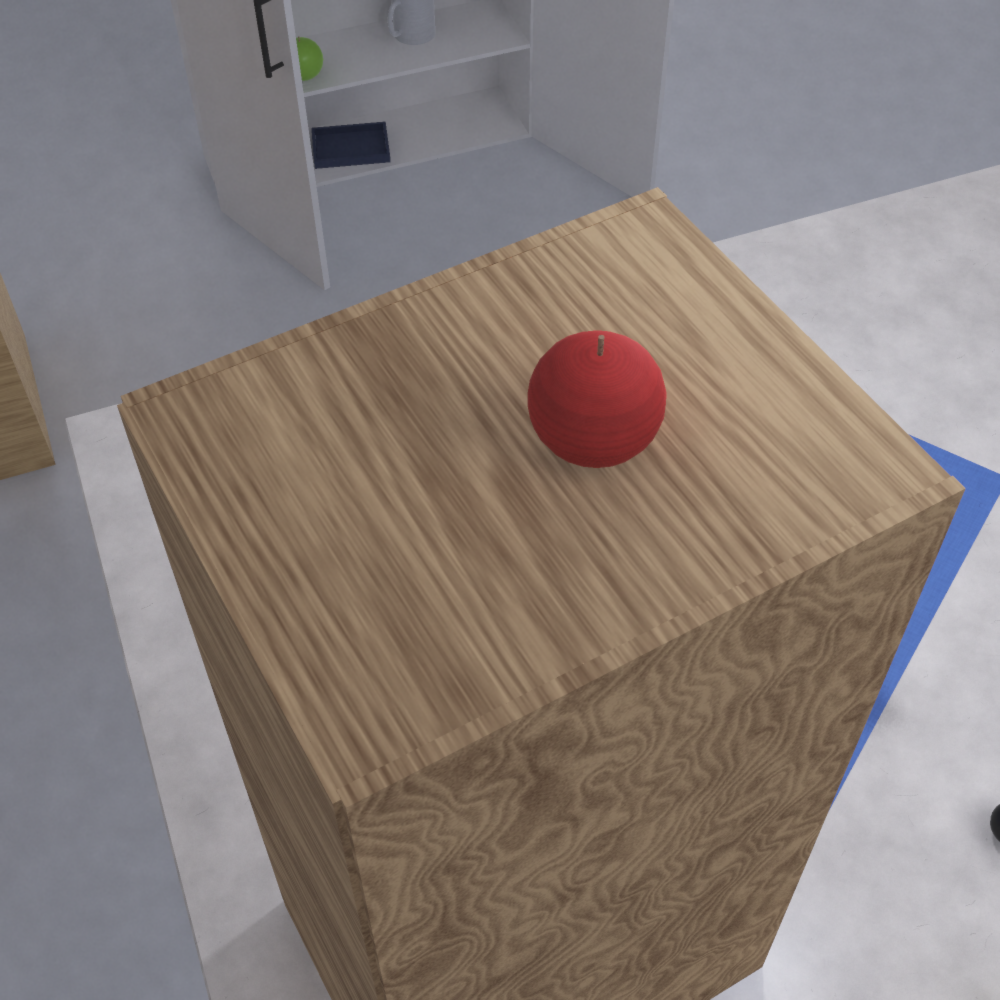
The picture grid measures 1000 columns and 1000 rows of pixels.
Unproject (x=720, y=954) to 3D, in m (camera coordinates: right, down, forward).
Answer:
(0.159, 0.328, 0.972)

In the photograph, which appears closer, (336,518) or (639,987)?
(336,518)

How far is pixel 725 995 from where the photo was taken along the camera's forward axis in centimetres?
106.2

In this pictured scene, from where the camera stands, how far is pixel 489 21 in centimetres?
278.4

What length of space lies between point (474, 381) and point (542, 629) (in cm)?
14.3

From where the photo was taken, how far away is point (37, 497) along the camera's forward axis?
2.299 meters

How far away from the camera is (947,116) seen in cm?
295.3

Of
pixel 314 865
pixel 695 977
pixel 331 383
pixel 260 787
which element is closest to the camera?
pixel 331 383

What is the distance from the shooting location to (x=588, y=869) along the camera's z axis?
0.694 metres

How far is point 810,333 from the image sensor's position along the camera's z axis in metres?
1.521

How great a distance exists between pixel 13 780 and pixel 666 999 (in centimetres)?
129.2

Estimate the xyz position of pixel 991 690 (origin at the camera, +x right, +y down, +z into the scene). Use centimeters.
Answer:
(45.0, 17.5, 123.3)

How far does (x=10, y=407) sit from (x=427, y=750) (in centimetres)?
187.3

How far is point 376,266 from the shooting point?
2.658 meters

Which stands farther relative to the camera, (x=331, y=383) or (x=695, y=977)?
(x=695, y=977)

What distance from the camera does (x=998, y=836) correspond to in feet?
3.685

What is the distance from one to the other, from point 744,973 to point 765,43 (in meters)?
2.555

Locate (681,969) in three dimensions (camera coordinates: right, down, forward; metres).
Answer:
(0.127, 0.329, 0.943)

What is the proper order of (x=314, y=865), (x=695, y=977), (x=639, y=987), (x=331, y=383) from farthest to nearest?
(x=695, y=977) → (x=639, y=987) → (x=314, y=865) → (x=331, y=383)

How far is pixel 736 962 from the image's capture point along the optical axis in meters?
1.016

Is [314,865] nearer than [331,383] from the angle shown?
No

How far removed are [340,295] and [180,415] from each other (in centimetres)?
201.7

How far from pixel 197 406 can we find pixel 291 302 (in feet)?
6.593
